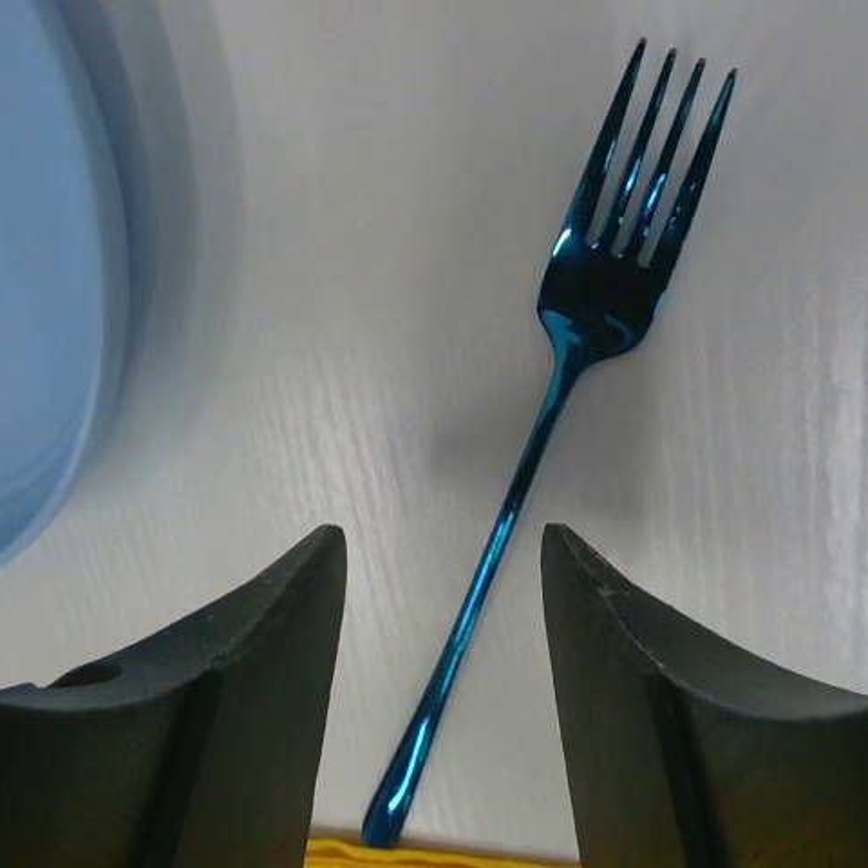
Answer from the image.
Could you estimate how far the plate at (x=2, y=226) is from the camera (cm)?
17.5 centimeters.
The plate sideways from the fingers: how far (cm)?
11.0 centimeters to the left.
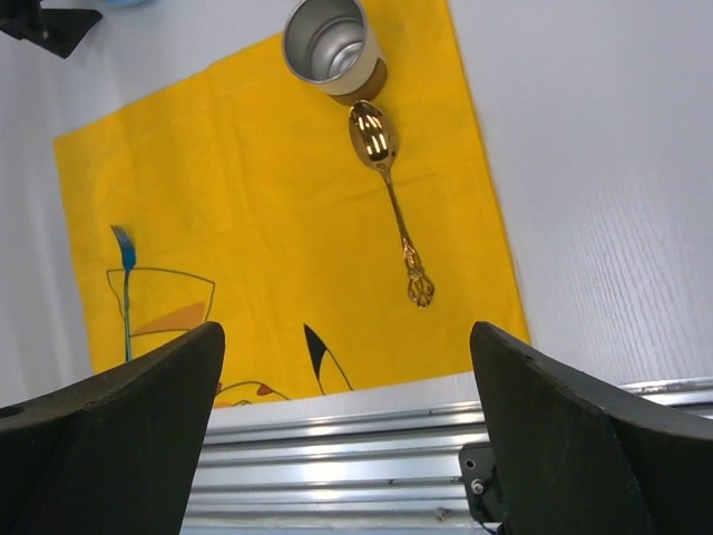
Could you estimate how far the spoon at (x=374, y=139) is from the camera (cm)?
40.9 centimeters.
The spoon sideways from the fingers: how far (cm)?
2.2 centimeters to the right.
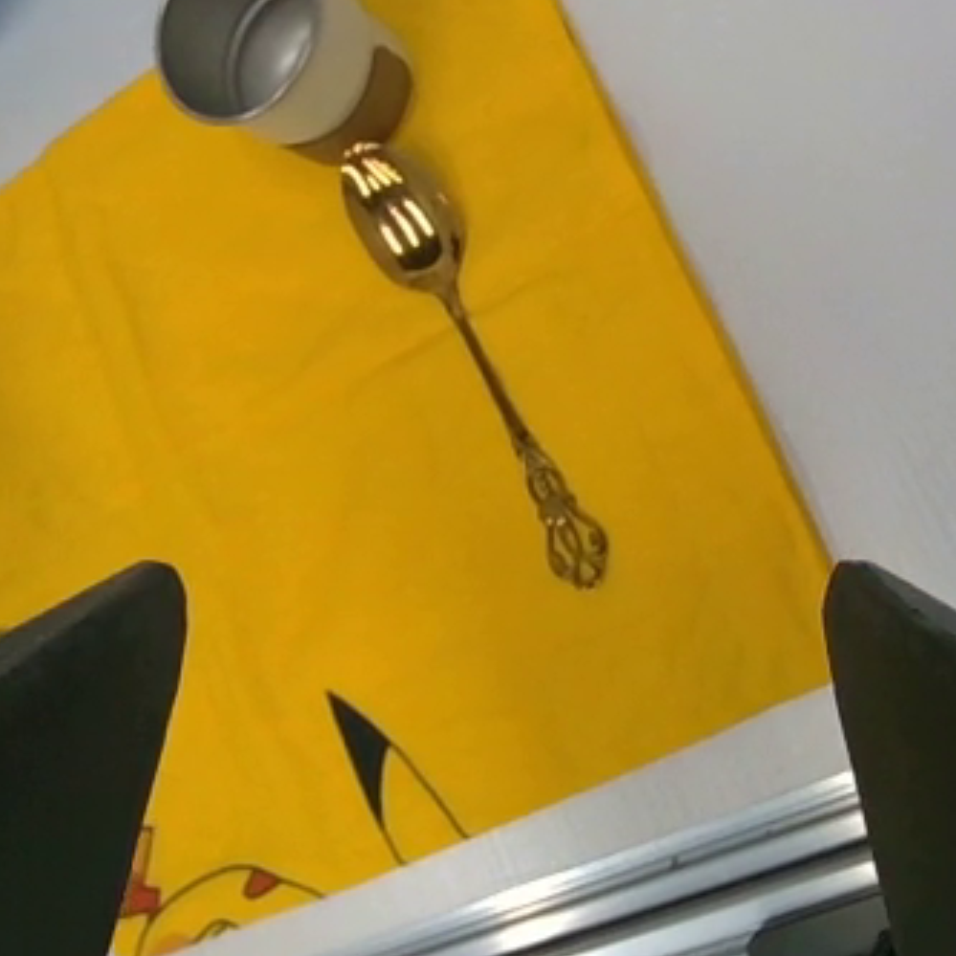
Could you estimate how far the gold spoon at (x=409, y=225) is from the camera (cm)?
45.5 centimeters.
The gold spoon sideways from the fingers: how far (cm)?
4.3 centimeters to the left.
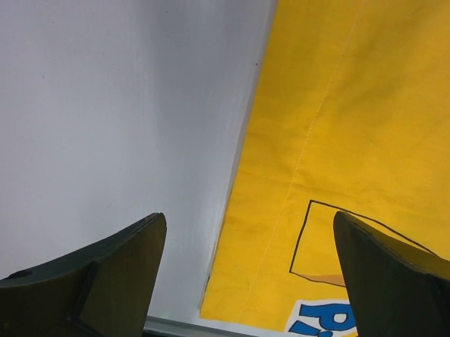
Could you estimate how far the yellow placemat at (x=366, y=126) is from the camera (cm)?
19.0 centimeters.
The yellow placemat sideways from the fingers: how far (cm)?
7.6 centimeters to the right.
